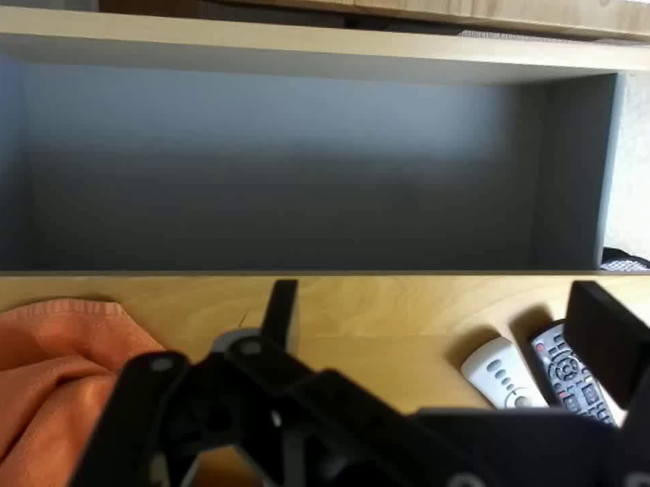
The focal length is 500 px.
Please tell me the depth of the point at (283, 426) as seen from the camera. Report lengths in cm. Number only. 9.7
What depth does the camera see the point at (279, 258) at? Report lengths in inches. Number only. 29.1
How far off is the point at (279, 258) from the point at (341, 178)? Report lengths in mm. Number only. 150
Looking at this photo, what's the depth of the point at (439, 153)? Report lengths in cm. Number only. 72.9
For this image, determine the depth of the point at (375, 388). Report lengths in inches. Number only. 21.1
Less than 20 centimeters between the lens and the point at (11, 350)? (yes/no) No.
